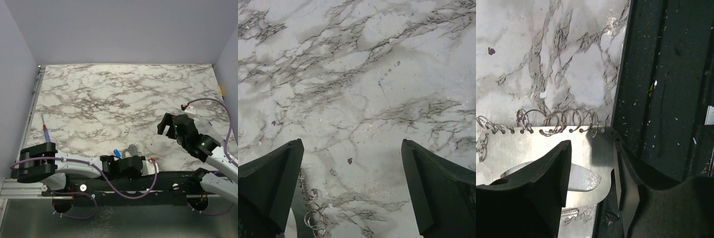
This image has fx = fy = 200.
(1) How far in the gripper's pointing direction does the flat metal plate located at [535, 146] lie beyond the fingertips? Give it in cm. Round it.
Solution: 3 cm
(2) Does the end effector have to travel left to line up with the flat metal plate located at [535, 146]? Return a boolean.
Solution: true
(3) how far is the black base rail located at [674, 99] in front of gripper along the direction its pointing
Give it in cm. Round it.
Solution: 4 cm
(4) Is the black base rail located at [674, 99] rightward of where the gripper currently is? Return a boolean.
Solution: true
